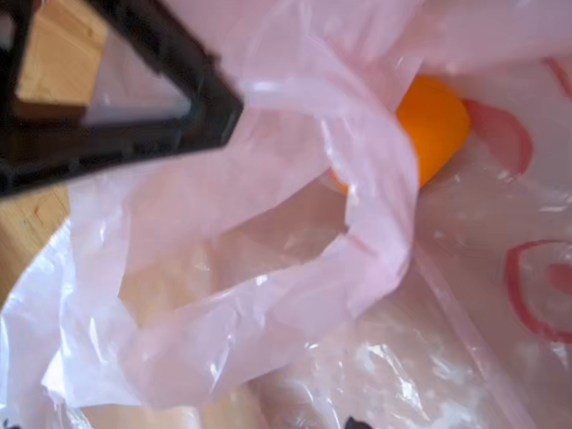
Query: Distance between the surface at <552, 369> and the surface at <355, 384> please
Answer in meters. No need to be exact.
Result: 0.10 meters
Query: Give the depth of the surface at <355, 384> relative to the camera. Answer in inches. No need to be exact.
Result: 11 inches
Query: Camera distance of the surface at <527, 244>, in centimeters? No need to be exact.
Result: 27 centimeters
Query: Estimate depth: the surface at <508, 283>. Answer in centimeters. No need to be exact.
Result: 27 centimeters
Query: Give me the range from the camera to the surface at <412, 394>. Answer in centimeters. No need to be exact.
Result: 26 centimeters
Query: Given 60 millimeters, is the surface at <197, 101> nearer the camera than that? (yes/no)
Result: No
